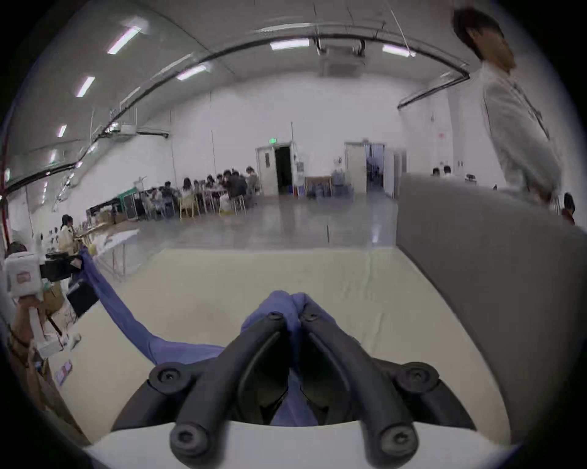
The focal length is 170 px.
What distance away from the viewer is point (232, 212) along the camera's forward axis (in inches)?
192.62

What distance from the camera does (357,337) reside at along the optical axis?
20.19 inches

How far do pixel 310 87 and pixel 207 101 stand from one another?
459.0cm

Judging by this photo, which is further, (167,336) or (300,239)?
(300,239)

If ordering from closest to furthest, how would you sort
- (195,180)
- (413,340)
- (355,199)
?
1. (413,340)
2. (355,199)
3. (195,180)

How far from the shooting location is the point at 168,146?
6.504m

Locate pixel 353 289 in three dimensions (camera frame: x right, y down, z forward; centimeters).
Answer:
(28.4, 25.4, 76.1)

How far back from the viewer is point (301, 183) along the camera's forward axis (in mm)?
6691

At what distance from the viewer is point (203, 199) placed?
516.4 cm

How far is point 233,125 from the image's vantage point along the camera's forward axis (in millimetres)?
6151

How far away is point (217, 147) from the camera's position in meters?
6.537

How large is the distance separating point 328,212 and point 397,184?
340.9 cm

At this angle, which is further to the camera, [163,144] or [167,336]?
[163,144]

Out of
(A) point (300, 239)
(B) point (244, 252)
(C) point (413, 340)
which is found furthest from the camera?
(A) point (300, 239)

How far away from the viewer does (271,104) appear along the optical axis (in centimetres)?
574.9

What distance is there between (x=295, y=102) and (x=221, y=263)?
23.539 ft

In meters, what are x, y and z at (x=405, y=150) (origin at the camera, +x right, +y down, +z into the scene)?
(4.009, -3.012, 4.906)

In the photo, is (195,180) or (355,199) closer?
(355,199)

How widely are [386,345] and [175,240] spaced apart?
3799 mm

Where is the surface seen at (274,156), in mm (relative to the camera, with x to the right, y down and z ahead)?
(-754, -3198, 6582)

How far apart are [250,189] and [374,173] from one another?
522.3cm

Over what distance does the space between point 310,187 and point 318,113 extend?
3.099 meters

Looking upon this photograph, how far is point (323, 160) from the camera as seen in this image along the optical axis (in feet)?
21.208
